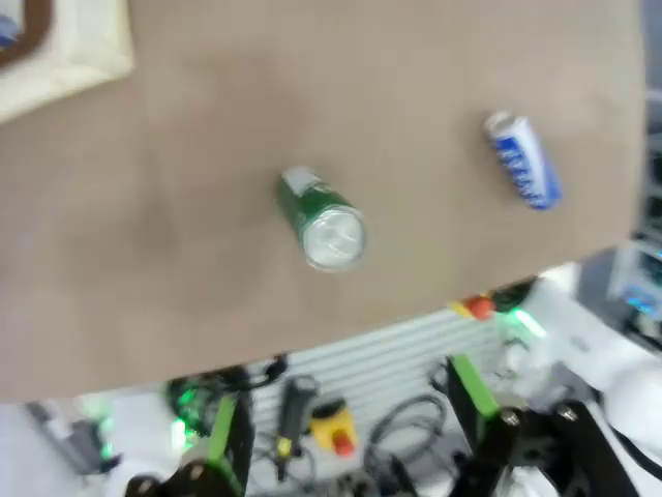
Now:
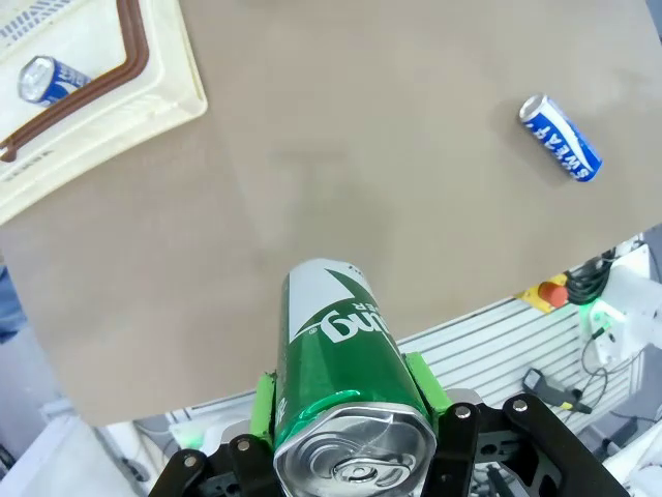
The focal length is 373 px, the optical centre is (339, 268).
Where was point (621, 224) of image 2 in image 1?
[559, 249]
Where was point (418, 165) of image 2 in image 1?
[365, 164]
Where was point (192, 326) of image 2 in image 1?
[96, 313]
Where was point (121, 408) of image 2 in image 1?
[24, 388]
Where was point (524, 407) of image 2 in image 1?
on the gripper
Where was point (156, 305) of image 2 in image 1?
[58, 288]
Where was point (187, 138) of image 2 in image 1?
[105, 99]
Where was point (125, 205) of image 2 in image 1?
[29, 173]
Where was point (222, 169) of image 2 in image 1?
[141, 141]
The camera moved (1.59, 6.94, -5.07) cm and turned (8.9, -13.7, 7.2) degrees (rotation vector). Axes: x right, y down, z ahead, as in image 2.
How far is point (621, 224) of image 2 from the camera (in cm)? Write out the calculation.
Same point in image 1: (559, 249)
Lens distortion: too large to triangulate
Depth ≈ 52.3 cm
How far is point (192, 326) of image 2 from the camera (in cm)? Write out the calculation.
Same point in image 1: (96, 313)
Lens distortion: too large to triangulate
Depth ≈ 47.8 cm
